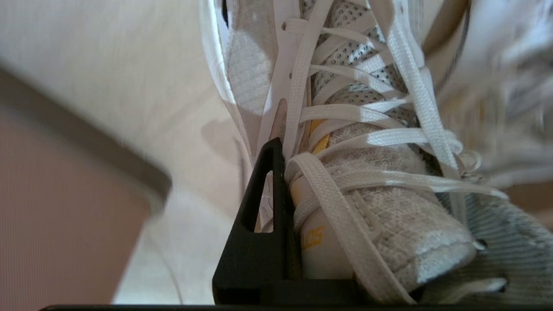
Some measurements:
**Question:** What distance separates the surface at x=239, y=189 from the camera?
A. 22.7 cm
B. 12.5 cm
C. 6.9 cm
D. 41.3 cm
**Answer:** D

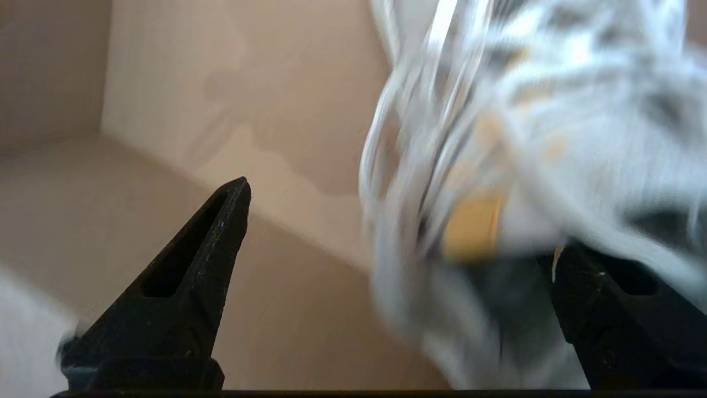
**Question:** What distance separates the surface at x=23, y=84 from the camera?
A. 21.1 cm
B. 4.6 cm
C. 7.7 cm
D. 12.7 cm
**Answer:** A

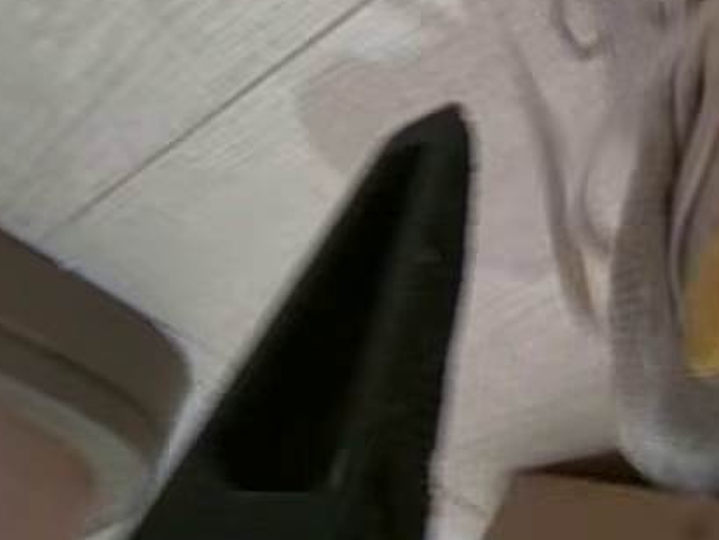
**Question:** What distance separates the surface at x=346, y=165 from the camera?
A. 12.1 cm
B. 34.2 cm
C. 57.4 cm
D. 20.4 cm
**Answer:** B

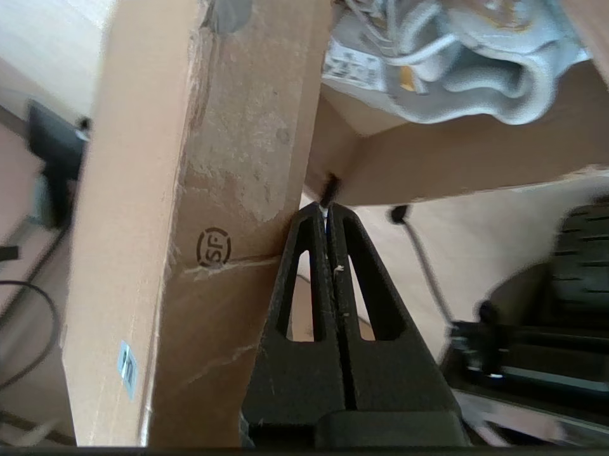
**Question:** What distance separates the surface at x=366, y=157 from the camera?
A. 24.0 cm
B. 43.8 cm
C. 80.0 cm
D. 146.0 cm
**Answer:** B

